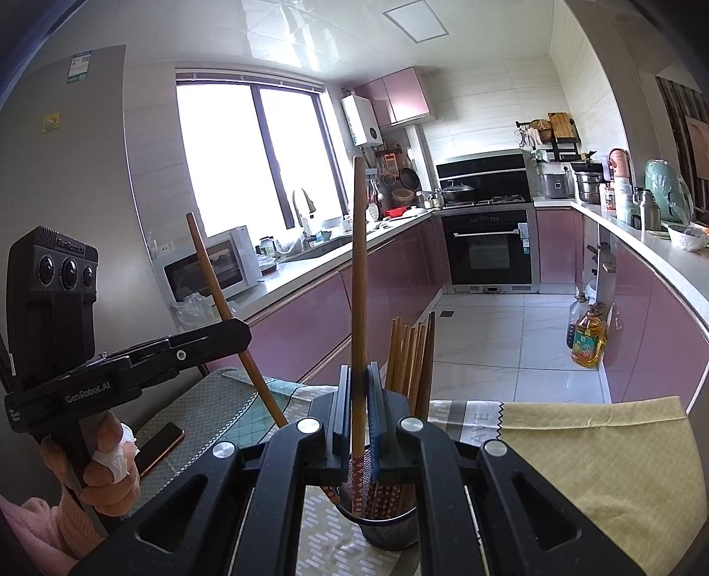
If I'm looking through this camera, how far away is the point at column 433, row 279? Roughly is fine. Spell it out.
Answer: two hundred twenty-two centimetres
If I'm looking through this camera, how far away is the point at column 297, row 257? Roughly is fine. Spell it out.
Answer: one hundred fifty-four centimetres
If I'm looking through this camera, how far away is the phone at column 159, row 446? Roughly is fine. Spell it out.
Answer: thirty-seven centimetres
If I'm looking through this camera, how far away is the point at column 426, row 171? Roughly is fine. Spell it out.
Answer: two hundred forty-three centimetres
